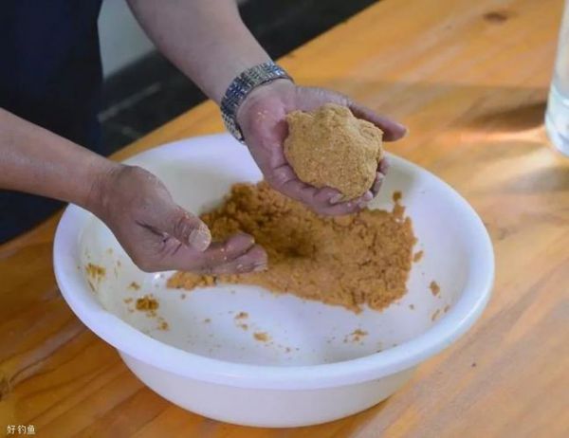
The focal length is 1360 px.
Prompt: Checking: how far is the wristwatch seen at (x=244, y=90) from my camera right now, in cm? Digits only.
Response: 117.3

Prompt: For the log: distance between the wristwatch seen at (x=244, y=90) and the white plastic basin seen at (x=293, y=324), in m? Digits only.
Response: 0.206

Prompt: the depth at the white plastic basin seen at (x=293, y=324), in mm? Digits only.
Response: 1147

